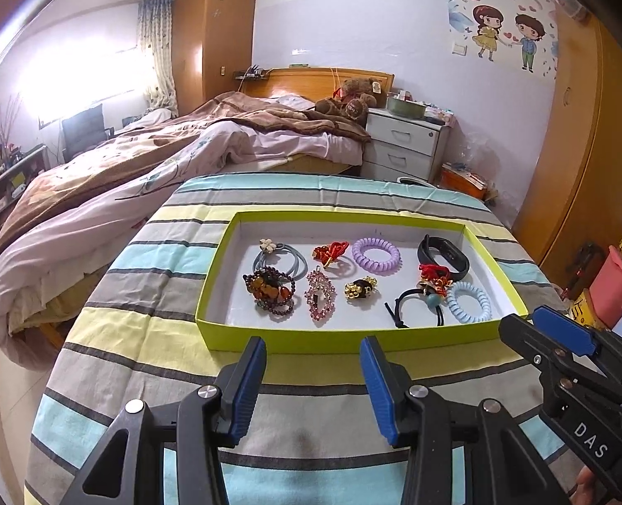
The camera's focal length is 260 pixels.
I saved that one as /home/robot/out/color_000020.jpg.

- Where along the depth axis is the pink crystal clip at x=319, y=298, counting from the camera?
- ~21.3 centimetres.
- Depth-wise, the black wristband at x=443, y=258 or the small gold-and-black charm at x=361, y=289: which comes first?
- The small gold-and-black charm.
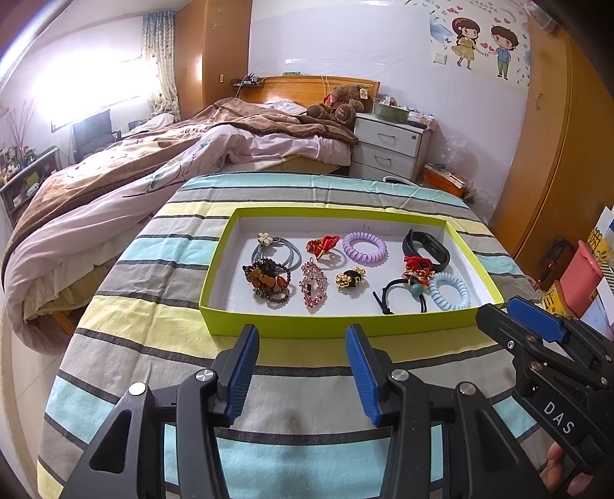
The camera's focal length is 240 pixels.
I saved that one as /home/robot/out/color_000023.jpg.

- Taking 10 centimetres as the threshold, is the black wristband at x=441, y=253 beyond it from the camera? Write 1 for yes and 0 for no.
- 1
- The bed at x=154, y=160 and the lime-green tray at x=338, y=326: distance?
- ~90.1 centimetres.
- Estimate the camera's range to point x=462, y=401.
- ~5.7 centimetres.
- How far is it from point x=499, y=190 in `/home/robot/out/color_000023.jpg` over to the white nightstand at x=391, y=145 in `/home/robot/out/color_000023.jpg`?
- ~89.7 centimetres.
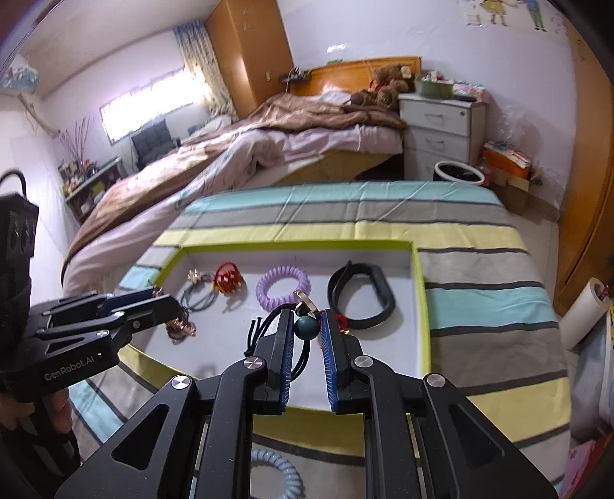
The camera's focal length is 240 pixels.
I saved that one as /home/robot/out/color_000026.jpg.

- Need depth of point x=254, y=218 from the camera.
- ~35.9 centimetres.
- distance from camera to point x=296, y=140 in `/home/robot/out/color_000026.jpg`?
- ~90.0 centimetres.
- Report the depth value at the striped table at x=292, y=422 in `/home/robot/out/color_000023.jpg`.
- ~13.2 centimetres.
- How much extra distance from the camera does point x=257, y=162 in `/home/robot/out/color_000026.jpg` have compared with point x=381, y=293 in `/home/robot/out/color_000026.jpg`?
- ~63.7 centimetres.
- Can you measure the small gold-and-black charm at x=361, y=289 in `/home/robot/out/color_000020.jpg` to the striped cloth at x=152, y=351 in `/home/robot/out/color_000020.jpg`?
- ~17.8 centimetres.
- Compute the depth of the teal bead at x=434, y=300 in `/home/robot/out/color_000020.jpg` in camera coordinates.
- ~20.7 centimetres.
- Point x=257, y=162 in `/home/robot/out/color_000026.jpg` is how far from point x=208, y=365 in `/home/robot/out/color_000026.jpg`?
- ~79.0 centimetres.
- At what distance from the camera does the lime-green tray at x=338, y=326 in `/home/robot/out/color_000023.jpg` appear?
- ~16.7 centimetres.
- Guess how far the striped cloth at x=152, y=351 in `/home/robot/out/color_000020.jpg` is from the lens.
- ~15.9 centimetres.
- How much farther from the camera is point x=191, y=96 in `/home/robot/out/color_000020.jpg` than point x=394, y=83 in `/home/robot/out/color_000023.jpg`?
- 74.8 centimetres.
